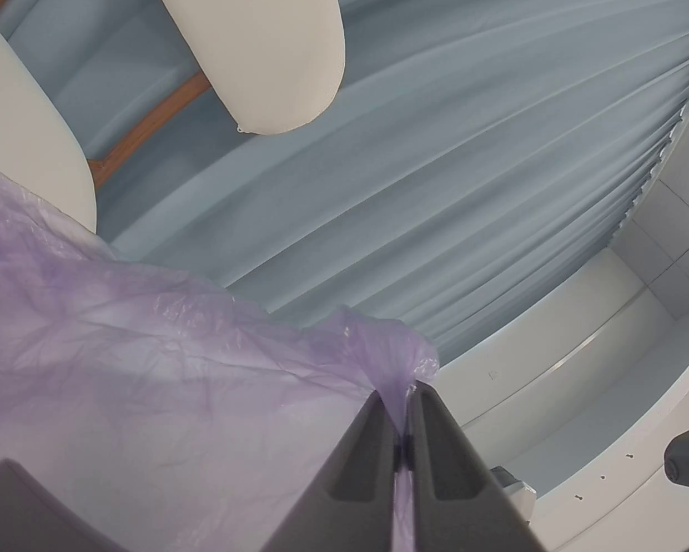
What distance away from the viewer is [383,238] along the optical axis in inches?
27.75

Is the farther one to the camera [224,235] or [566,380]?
[566,380]

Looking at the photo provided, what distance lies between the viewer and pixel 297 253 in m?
0.724

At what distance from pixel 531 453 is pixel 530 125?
2.694m

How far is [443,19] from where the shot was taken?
331 millimetres

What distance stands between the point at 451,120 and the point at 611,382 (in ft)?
9.281

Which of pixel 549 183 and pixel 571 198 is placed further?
pixel 571 198

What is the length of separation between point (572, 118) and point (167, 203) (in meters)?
0.985

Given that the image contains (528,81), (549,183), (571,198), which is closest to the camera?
(528,81)

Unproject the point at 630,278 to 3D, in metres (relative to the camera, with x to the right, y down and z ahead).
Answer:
(2.685, 0.117, 1.921)

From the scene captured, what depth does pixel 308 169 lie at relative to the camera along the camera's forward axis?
0.541 m

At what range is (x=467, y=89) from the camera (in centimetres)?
46.8

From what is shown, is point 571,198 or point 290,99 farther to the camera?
point 571,198

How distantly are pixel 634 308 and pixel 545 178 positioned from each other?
7.826 ft

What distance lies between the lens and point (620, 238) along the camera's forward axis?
1.902 m

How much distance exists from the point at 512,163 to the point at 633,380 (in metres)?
2.448

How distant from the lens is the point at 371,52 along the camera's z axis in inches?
14.09

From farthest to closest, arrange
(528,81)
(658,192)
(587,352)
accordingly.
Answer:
(587,352), (658,192), (528,81)

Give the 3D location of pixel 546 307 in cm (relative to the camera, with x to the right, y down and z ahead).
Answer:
(188.3, 34.5, 231.7)

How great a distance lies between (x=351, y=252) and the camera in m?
0.716

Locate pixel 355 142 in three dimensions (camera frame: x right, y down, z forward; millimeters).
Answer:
(16, -255, 518)

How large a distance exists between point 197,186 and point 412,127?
0.406 m

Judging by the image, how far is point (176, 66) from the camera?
11.88 inches
